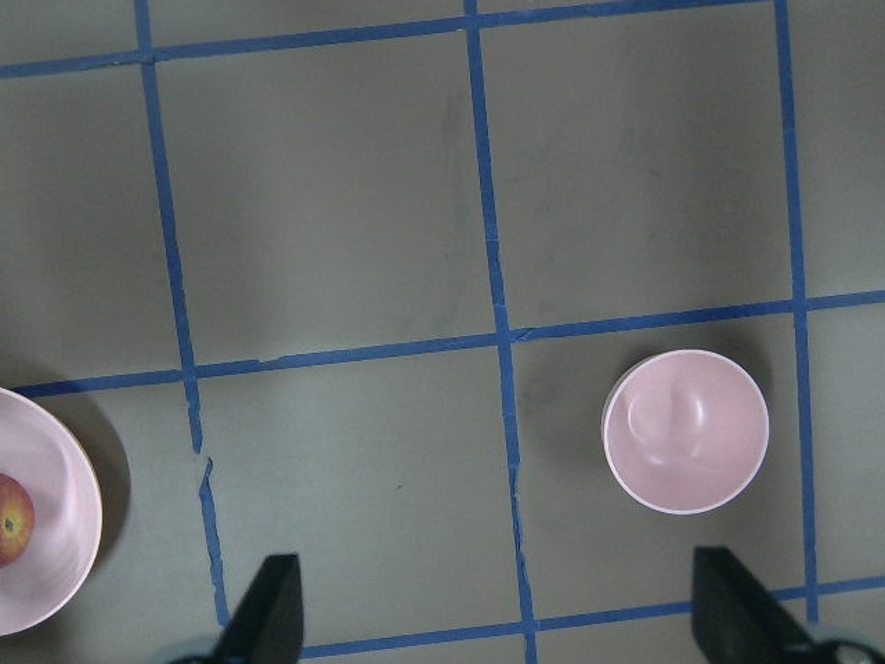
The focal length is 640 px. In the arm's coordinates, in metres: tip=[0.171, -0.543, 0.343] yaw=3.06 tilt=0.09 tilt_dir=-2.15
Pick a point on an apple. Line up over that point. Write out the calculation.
Apple: pixel (17, 508)
Spot straight below the gripper: (446, 395)
Offset right in the image ~ -0.316 m
Offset up in the image ~ -0.071 m
Image right, in the arm's axes = (cos(yaw), sin(yaw)) = (cos(3.06), sin(3.06)) = (-0.997, 0.082)
Image up, in the arm's axes = (-sin(yaw), cos(yaw)) = (-0.082, -0.997)
Move = offset right * image right + offset up * image up = -0.316 * (-0.997, 0.082) + (-0.071) * (-0.082, -0.997) = (0.321, 0.045) m
New position = tip + move = (0.171, -0.543) + (0.321, 0.045) = (0.492, -0.498) m
Distance to move = sqrt(0.321**2 + 0.045**2) = 0.324 m
Lined up to begin with (within 0.02 m)? 0.324 >= 0.02, so no
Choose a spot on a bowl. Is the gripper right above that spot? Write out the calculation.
Bowl: pixel (686, 414)
Spot straight below the gripper: (446, 395)
Offset right in the image ~ 0.189 m
Offset up in the image ~ -0.021 m
Image right, in the arm's axes = (cos(yaw), sin(yaw)) = (cos(3.06), sin(3.06)) = (-0.997, 0.082)
Image up, in the arm's axes = (-sin(yaw), cos(yaw)) = (-0.082, -0.997)
Move = offset right * image right + offset up * image up = 0.189 * (-0.997, 0.082) + (-0.021) * (-0.082, -0.997) = (-0.187, 0.036) m
New position = tip + move = (0.171, -0.543) + (-0.187, 0.036) = (-0.016, -0.507) m
Distance to move = sqrt((-0.187)**2 + 0.036**2) = 0.190 m
Lined up (within 0.02 m)? 0.190 >= 0.02, so no
